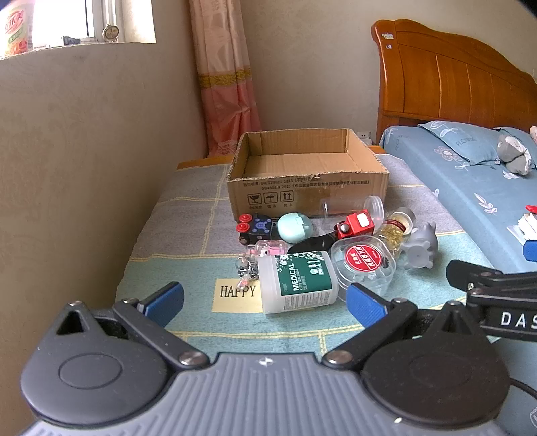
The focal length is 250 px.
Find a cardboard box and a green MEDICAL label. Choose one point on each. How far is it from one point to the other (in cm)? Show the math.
Cardboard box: at (278, 180), depth ≈ 35.5 cm
Green MEDICAL label: at (302, 273), depth ≈ 26.1 cm
Gap in the image plane ≈ 11.6 cm
Depth gap = 35.5 - 26.1 = 9.4 cm
Straight-line distance = √(gap in the image plane² + depth gap²) = √(11.6² + 9.4²) = 14.9 cm
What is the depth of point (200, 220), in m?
0.419
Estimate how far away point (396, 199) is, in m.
0.425
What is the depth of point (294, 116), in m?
1.306
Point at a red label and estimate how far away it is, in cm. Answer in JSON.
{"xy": [362, 258], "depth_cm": 27.1}
